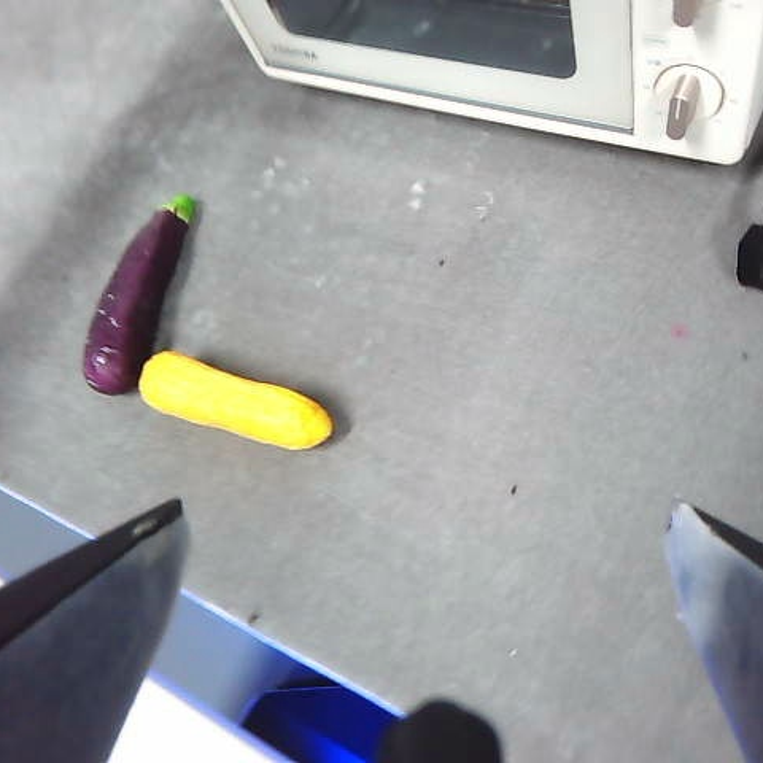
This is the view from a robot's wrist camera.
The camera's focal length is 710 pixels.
How far is the yellow corn cob at pixel (234, 401) from the end effector fingertips, in metres? -> 0.324 m
